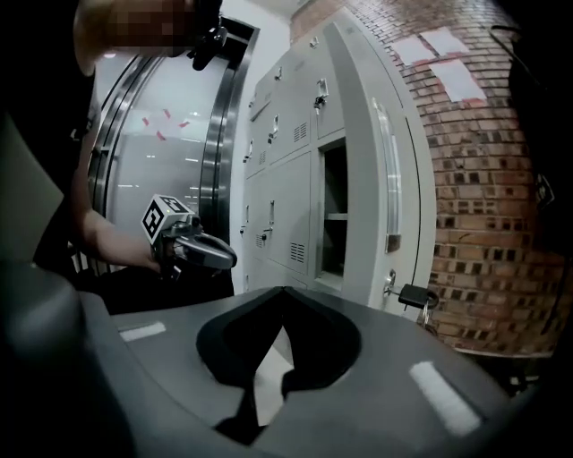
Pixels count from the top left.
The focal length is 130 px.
(1) Looking at this photo, would you say pixel 371,226 is nearer to the camera than pixel 243,230?
Solution: yes
(2) How far from the camera would you say pixel 362,177 is?
Solution: ~6.3 cm
(3) distance camera pixel 303,268
Solution: ~45.3 cm
(4) What's the straight distance from pixel 362,177 over to pixel 371,226?
Solution: ~2.6 cm
(5) How far is pixel 182,199 from where the picture was taken?
Solution: ~82.3 cm
(6) So how far away from us is pixel 240,263 in this picture?
Solution: ~88.3 cm
(7) Where along the depth axis is pixel 250,285, counting from the camera?
Solution: ~80.3 cm
